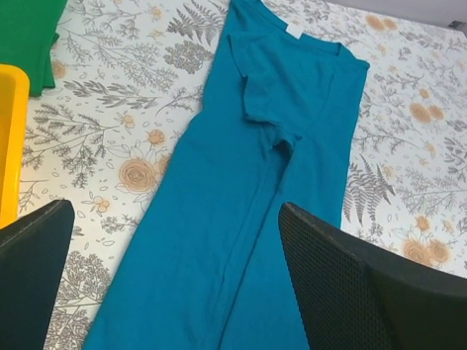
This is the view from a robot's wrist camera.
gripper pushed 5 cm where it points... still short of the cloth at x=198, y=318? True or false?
false
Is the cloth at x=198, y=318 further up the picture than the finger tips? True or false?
false
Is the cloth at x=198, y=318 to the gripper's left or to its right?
right
